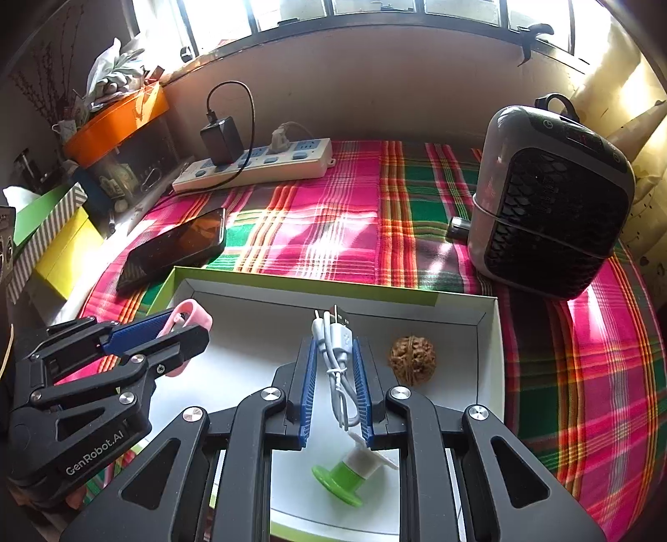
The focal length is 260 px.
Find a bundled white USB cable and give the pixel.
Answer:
[335,355]

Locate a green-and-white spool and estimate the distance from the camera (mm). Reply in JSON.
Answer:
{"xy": [348, 475], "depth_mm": 98}

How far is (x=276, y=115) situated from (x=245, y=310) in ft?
1.270

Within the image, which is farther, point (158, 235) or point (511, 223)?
point (158, 235)

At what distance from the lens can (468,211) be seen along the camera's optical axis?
0.762 ft

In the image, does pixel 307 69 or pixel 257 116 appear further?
pixel 257 116

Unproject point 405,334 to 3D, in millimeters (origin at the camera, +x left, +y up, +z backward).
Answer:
(-48, -36, -161)

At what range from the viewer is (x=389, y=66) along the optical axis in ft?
0.945

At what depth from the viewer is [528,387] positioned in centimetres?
12.3

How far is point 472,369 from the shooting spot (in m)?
0.138

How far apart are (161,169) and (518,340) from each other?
2.123 feet

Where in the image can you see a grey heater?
(550,200)

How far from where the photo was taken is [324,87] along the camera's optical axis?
34.1 cm

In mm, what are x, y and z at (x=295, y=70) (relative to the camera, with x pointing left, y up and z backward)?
(60, 351, -322)

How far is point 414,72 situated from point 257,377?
443 mm

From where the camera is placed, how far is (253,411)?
6.9 cm

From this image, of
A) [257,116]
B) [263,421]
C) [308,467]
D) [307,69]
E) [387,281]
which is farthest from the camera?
[257,116]

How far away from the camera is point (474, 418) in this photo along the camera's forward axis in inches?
2.45

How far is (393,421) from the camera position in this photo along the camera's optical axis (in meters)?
0.071

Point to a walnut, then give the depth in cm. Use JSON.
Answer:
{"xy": [412, 360], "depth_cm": 12.9}

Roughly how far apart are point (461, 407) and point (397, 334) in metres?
0.064
